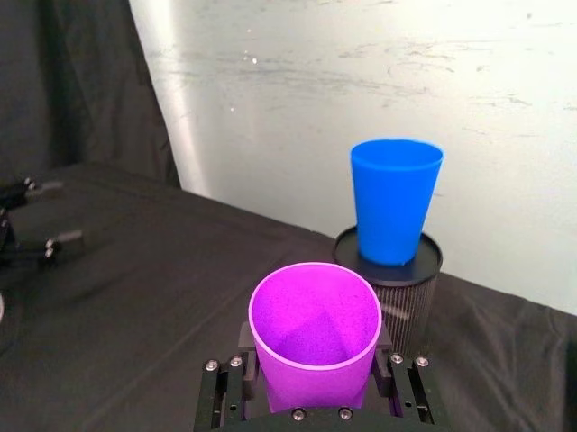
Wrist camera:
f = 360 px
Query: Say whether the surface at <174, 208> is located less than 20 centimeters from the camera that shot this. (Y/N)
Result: N
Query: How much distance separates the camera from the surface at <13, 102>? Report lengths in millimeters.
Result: 686 millimeters
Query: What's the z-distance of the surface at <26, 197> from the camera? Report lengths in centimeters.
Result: 35.4 centimeters
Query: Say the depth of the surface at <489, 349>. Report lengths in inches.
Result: 12.1 inches
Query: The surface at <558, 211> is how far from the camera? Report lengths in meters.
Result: 0.552 meters
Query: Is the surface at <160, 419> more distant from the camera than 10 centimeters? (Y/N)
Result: Y
